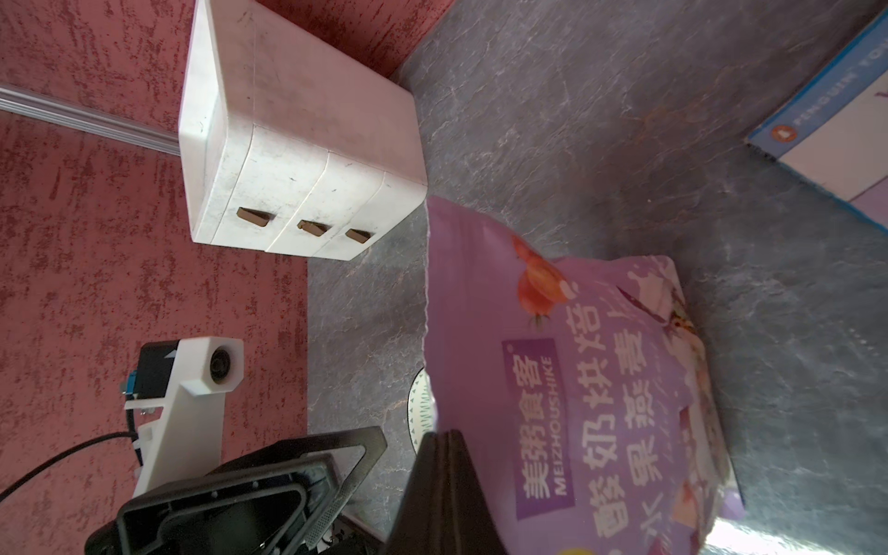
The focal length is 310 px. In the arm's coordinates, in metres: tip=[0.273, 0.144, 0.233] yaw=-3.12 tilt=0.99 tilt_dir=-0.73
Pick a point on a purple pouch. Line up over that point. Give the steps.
Purple pouch: pixel (625, 409)
Spot straight below the gripper: (655, 373)
Offset right in the picture ≈ 0.025 m (measured in the arm's xy plane; from this camera angle, the point appears left of the landing spot)
Offset up in the picture ≈ 0.003 m
Picture right, in the arm's axes = (cos(yaw), sin(yaw)) = (cos(-3.12), sin(-3.12)) = (-1.000, -0.022)
Picture up, in the arm's axes = (-sin(yaw), cos(yaw)) = (0.022, -1.000)
Move = offset right * picture right + offset up * picture up = 0.025 * (-1.000, -0.022) + 0.003 * (0.022, -1.000) = (-0.025, -0.004) m
Goal = tip + move = (0.273, 0.144) + (-0.025, -0.004) = (0.248, 0.140) m
Length of the move = sqrt((-0.025)^2 + (-0.004)^2) = 0.025 m
Lined up to begin with (within 0.02 m)? 0.025 >= 0.02, so no
